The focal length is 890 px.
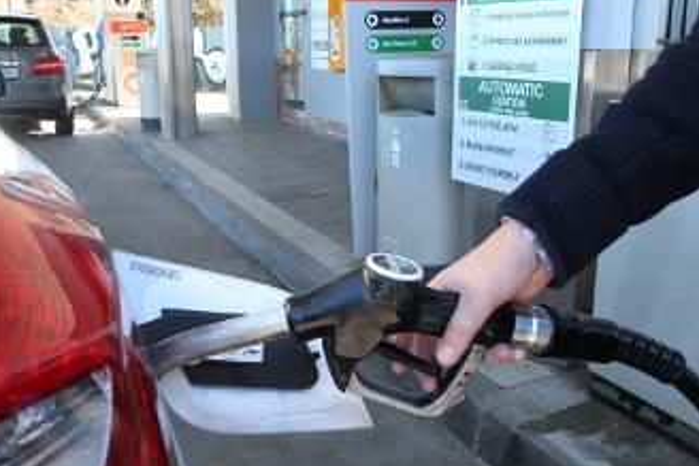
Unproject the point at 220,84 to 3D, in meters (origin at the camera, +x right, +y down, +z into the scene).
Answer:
(-3.48, -4.06, 24.71)

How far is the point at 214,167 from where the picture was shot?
9.26m

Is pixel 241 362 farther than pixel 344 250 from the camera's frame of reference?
No

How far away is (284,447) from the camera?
11.6 feet

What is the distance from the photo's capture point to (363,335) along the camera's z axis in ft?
3.17

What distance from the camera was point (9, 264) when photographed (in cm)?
82

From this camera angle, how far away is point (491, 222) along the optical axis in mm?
4327

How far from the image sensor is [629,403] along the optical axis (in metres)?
3.27

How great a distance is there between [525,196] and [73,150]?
39.1ft

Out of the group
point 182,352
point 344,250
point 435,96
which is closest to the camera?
point 182,352

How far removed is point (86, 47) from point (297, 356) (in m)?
26.0

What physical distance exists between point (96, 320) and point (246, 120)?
13.3m

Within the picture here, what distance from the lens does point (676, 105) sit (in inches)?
44.6

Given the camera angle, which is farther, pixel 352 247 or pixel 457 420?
pixel 352 247

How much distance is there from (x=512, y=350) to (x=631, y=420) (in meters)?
2.36

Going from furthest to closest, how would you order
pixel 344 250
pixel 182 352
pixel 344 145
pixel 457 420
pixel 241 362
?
pixel 344 145 > pixel 344 250 > pixel 457 420 > pixel 241 362 > pixel 182 352

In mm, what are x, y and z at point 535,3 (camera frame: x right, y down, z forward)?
(730, -899, 3460)

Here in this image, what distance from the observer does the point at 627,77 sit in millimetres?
3141

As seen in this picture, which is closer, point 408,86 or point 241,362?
point 241,362

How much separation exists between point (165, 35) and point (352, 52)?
296 inches

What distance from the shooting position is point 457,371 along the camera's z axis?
3.36 feet

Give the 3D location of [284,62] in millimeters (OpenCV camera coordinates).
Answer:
(-966, -2572, 13636)

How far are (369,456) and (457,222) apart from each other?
145 cm
